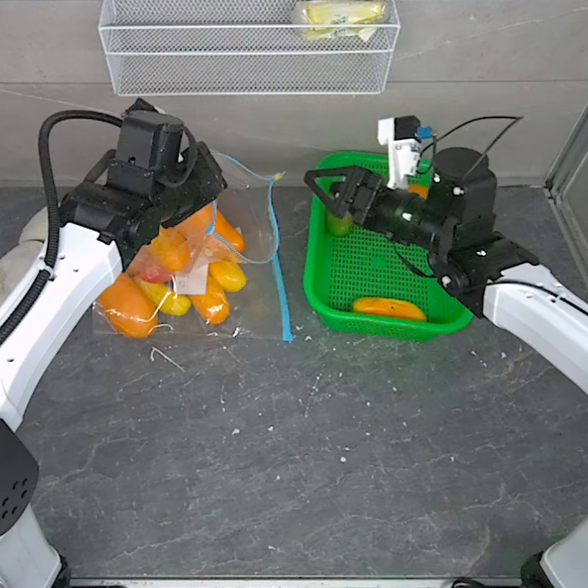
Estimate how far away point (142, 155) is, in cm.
59.8
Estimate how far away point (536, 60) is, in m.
1.058
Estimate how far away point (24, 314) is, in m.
0.494
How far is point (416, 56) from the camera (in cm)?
104.5
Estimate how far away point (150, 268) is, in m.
0.987
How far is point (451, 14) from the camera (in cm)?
98.5
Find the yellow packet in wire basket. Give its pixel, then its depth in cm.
(314, 11), 87.1 cm
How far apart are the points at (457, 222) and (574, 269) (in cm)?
60.8
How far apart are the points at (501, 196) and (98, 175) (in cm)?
90.0
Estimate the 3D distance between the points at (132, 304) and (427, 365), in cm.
48.5
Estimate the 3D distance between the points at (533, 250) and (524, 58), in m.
0.347
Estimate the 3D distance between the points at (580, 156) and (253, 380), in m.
0.785
